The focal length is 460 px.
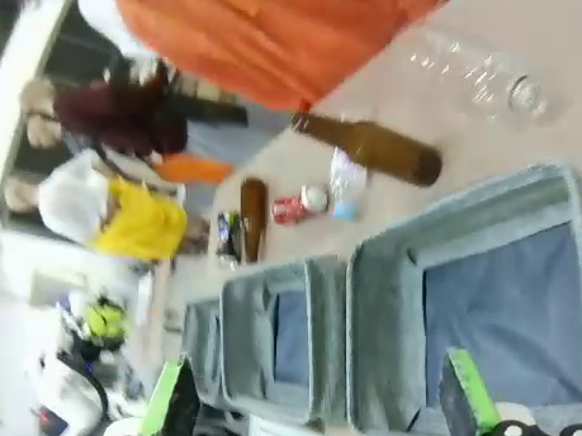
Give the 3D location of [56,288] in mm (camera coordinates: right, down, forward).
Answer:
(-3063, 881, 5418)

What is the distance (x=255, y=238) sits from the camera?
3.148 feet

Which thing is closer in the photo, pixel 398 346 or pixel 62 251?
pixel 398 346

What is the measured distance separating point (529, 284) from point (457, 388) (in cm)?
32.7

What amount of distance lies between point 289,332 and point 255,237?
0.253m

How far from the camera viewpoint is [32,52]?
14.823 feet

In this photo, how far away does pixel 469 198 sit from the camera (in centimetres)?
38.9

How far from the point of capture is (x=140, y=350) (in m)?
2.713

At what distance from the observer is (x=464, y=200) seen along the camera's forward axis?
394 millimetres

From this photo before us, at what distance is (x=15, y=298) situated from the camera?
5020mm

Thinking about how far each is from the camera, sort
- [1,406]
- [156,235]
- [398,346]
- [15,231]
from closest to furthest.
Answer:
1. [398,346]
2. [156,235]
3. [1,406]
4. [15,231]

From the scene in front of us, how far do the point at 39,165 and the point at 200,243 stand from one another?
3376mm

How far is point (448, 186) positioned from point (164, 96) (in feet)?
6.499

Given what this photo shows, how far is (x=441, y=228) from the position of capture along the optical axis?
1.500ft

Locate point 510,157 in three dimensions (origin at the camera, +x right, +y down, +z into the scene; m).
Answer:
(0.230, -0.066, 0.444)

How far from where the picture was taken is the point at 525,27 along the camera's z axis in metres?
0.445

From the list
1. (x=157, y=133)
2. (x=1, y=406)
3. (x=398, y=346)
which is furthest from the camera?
(x=1, y=406)

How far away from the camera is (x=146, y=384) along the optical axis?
248.6 centimetres

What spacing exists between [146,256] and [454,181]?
2.539 m

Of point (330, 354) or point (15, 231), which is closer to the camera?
point (330, 354)

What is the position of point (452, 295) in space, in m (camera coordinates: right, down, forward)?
(0.174, 0.083, 0.470)

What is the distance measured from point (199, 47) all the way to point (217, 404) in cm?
67.9
